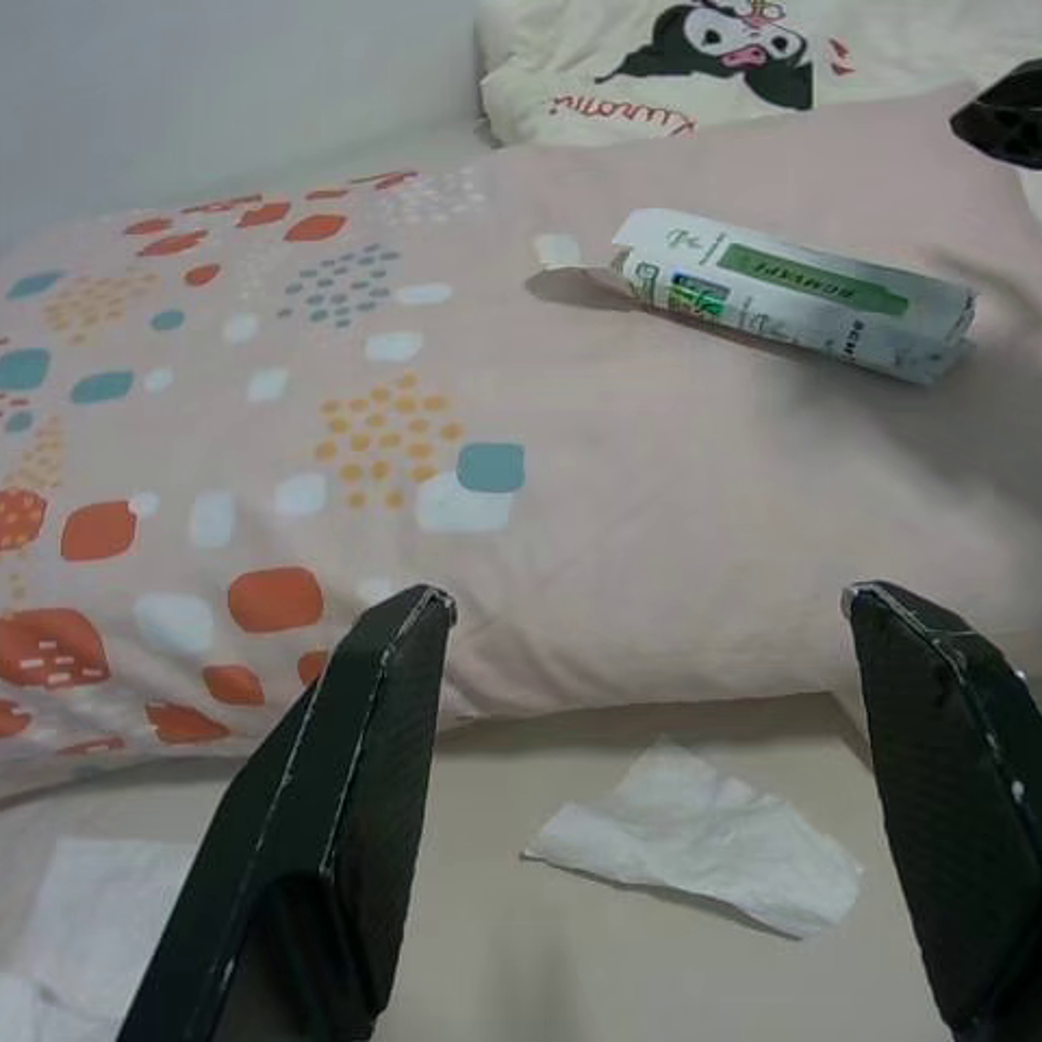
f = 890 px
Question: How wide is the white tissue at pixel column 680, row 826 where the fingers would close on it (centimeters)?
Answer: 5.0 centimeters

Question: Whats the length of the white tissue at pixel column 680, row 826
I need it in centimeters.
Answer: 10.6 centimeters

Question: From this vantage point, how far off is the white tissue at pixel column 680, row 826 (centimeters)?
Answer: 35.9 centimeters

